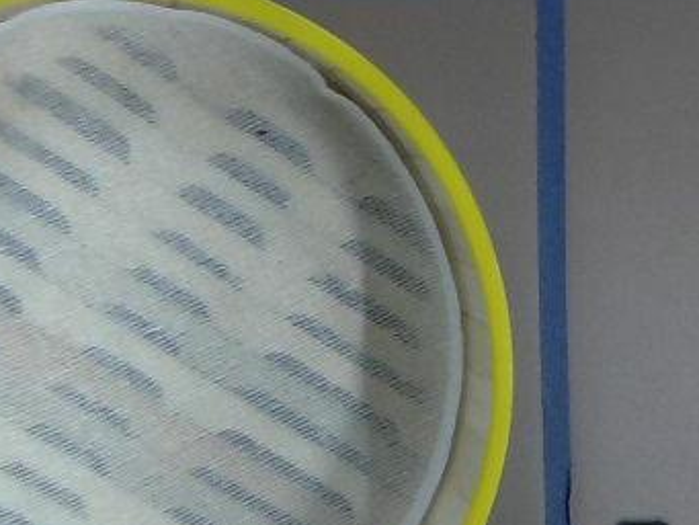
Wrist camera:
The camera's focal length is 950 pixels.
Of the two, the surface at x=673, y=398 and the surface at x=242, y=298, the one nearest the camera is the surface at x=242, y=298.
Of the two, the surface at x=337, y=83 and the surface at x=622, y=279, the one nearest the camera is the surface at x=337, y=83.
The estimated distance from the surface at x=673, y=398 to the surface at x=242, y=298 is 16.0 cm.
